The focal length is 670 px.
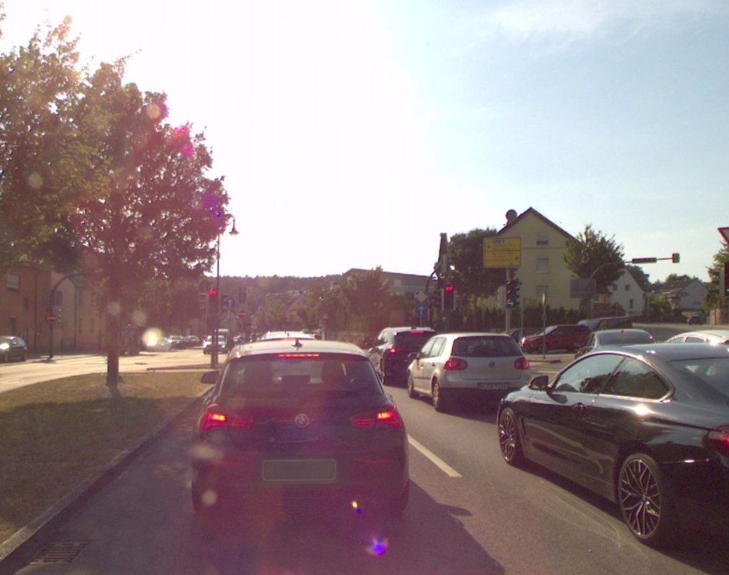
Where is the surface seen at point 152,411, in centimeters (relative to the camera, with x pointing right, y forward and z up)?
(-377, 1119, -216)

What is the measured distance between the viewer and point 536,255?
237ft

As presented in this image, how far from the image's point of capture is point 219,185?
54.3 ft

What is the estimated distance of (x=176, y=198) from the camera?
1548cm

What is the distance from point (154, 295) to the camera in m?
74.1

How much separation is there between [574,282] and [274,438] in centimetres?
5525

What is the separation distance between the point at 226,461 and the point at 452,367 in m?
8.13

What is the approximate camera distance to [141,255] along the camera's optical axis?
15.3 meters

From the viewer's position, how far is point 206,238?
17.5 metres

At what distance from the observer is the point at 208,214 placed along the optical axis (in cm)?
1670

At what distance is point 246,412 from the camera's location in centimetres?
494

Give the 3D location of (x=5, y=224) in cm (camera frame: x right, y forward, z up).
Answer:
(-357, 619, 63)

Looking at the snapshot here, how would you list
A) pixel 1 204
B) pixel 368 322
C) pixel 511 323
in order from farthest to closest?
pixel 368 322, pixel 511 323, pixel 1 204

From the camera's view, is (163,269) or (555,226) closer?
(163,269)

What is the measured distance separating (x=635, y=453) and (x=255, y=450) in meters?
2.72

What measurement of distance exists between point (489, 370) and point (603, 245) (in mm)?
50827

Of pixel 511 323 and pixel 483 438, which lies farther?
pixel 511 323

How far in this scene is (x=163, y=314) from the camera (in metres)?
76.9

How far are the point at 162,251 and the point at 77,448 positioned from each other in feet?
28.4

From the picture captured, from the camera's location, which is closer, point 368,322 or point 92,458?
point 92,458

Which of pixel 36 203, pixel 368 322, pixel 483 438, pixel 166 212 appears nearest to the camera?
pixel 36 203

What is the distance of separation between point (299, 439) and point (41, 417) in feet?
25.4

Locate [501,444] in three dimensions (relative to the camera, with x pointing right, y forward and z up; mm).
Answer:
(1511, 8073, -1827)
